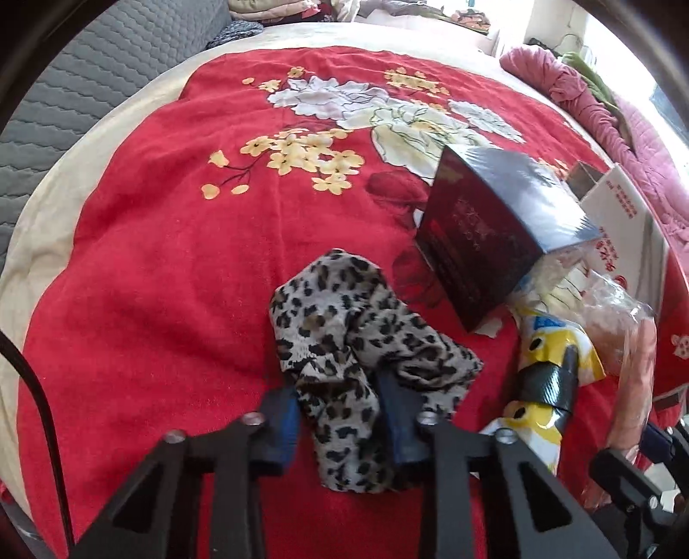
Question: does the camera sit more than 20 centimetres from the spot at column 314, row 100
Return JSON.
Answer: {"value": true}

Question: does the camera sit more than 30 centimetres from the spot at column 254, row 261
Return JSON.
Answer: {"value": false}

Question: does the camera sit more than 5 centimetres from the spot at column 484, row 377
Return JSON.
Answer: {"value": true}

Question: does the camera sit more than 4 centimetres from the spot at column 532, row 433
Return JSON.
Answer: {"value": true}

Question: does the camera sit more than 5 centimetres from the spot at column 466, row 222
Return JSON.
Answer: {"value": true}

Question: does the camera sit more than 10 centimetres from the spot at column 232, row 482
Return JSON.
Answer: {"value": false}

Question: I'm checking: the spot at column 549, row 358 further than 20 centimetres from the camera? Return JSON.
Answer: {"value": false}

